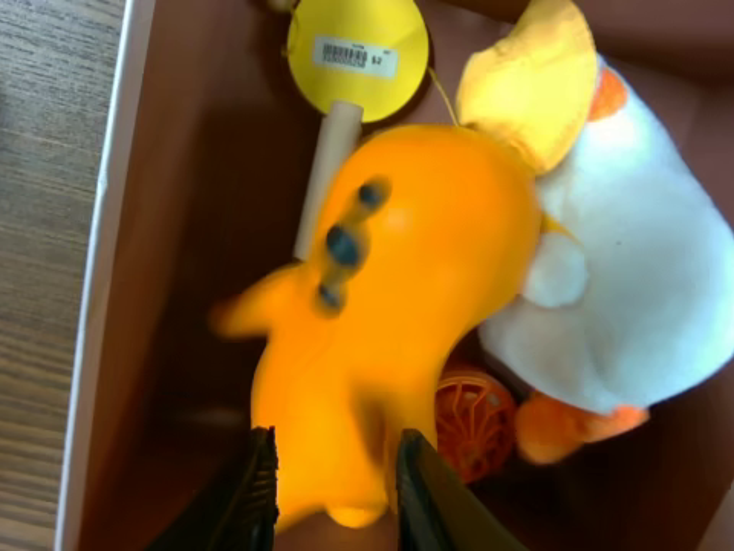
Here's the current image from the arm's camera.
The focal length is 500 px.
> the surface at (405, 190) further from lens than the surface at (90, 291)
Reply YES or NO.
YES.
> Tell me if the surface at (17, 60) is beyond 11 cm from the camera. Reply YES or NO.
YES.
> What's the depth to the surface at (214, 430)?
21.4 cm.
